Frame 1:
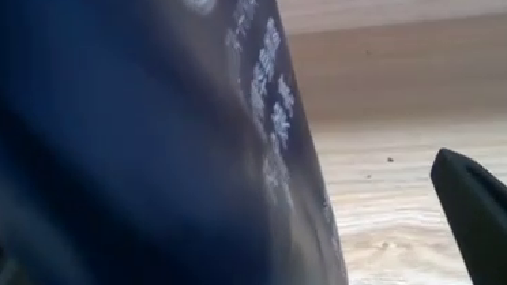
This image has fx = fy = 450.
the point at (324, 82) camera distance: 12.2 inches
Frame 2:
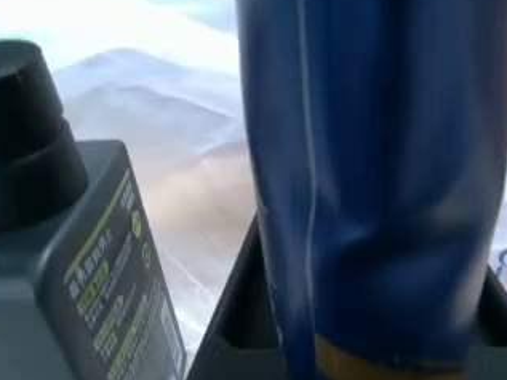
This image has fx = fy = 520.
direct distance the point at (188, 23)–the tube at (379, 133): 6.7 inches
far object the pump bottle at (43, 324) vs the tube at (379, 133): The pump bottle
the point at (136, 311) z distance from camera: 6.2 inches
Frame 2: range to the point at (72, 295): 4.9 inches
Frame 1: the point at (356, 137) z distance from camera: 10.3 inches
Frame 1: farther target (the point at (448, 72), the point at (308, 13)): The point at (308, 13)
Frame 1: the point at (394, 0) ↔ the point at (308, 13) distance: 2.5 inches
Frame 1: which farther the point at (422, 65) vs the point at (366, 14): The point at (366, 14)
